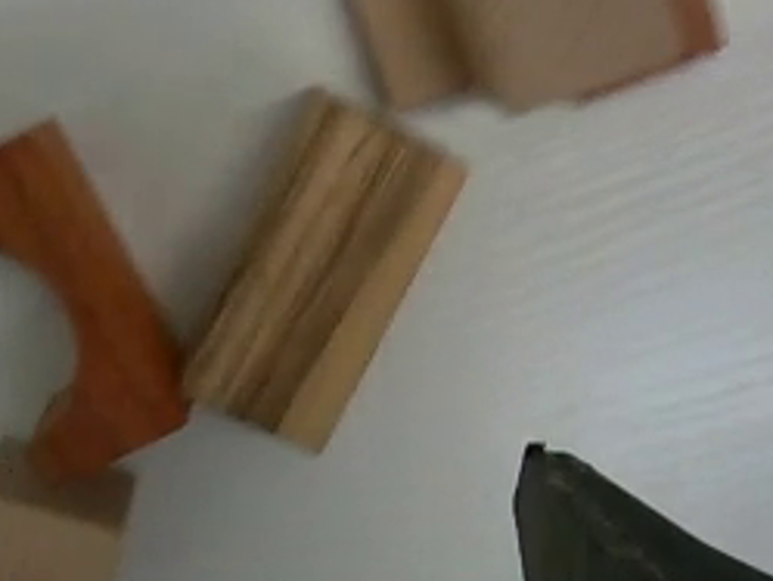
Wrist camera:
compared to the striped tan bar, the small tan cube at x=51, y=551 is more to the left in this shot.
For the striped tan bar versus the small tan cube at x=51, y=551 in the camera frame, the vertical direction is up.
